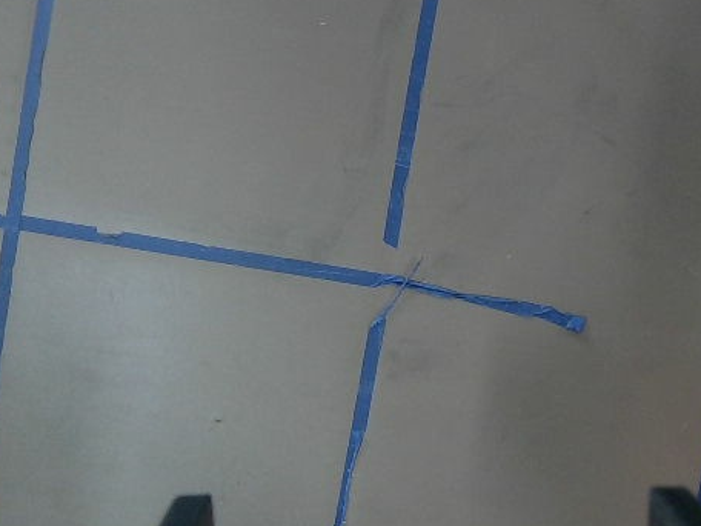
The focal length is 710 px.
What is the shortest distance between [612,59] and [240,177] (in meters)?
0.252

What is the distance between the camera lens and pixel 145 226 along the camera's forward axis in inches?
18.38

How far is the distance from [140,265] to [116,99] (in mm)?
108

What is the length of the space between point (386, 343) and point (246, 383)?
9.6 centimetres

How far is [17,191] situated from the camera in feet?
1.532

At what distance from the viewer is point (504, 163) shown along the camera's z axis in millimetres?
459

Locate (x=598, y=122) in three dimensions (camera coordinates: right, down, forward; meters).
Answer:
(0.161, -0.091, 0.456)

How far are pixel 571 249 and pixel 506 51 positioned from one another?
0.135 m

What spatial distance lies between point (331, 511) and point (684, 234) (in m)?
0.296

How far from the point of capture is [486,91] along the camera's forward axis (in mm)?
456

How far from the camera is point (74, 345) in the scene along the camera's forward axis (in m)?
0.473

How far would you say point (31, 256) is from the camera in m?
0.469

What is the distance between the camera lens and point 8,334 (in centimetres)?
47.3

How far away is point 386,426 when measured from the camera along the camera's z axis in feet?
1.551

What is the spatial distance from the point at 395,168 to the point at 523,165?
0.272 ft

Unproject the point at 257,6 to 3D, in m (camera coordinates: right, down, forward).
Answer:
(-0.059, -0.164, 0.456)

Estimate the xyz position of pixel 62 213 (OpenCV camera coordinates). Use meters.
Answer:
(-0.186, -0.032, 0.467)

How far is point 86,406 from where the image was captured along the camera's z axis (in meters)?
0.476
